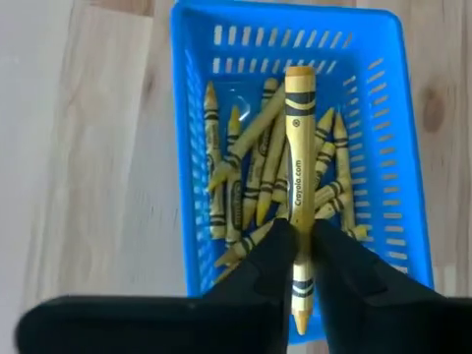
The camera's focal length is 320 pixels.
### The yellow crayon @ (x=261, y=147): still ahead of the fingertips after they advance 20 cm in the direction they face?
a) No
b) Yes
a

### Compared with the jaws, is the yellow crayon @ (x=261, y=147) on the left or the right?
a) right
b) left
b

